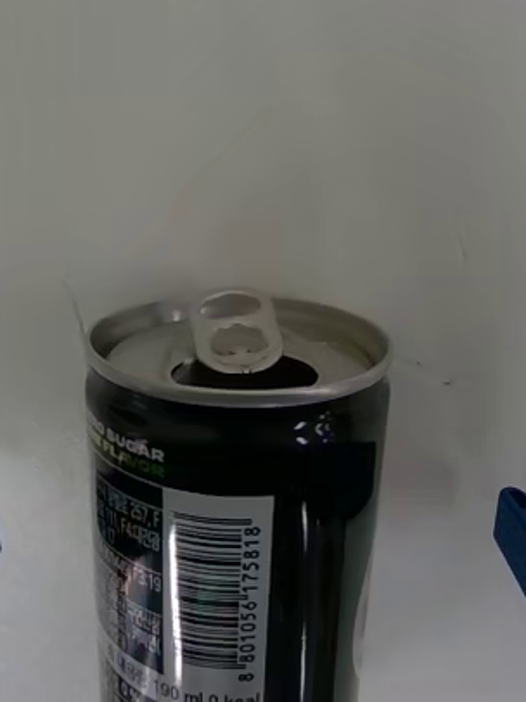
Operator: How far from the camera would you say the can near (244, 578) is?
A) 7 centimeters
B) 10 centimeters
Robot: B
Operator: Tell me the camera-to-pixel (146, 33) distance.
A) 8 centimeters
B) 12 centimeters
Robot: B
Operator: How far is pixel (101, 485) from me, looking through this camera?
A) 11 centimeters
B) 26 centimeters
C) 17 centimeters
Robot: A
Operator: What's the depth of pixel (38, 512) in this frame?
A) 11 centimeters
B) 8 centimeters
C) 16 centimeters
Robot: C
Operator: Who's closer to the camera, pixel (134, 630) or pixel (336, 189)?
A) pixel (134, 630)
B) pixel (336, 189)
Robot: A
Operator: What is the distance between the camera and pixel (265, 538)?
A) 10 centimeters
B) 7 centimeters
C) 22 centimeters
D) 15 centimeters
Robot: A
